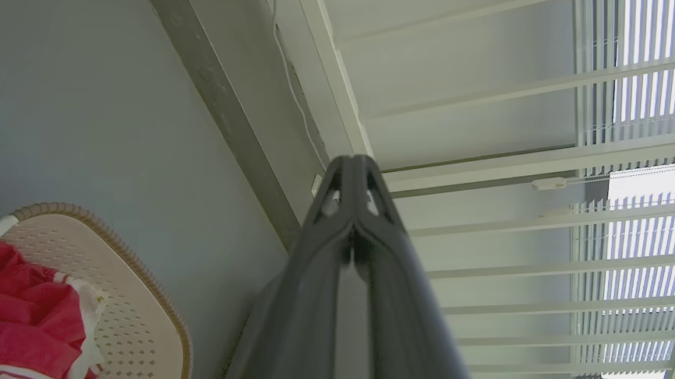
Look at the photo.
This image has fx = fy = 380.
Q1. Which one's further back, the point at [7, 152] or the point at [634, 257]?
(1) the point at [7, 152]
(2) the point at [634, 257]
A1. 2

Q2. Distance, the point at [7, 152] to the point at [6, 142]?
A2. 1.0 centimetres

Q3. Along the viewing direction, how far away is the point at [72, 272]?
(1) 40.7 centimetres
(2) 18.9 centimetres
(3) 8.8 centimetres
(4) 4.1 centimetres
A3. 1

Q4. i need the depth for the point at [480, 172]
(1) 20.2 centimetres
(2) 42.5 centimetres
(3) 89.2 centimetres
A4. 3

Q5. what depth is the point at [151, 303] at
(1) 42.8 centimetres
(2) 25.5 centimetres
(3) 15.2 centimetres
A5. 1

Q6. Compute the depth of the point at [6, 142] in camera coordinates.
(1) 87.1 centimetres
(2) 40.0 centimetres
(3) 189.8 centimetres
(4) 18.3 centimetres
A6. 2

